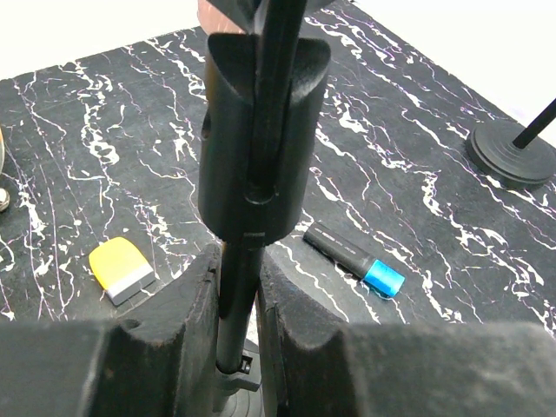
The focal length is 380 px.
- Pixel (549, 135) is how far from the camera? Give it in millimetres.
- 586 millimetres
- Camera distance of the stand pole located at (270, 78)? Give it in millimetres.
- 71 millimetres
- Does pixel (532, 190) fall at a range of less than 1000 millimetres from the camera? Reply YES or NO.
- YES
- is pixel (202, 278) closer than 60 millimetres to the camera
Reply YES or NO.
- NO
- Distance of pixel (509, 223) from the lens? Give it in millimetres.
- 467 millimetres
- Please tell me the depth of pixel (401, 201) as seen from the camera. Give it in millimetres.
- 457 millimetres
- Can you tell if pixel (408, 299) is more than 200 millimetres away from the camera? Reply YES or NO.
- YES
- How much distance separates the camera from pixel (412, 300)? Give it in millimetres.
- 383 millimetres
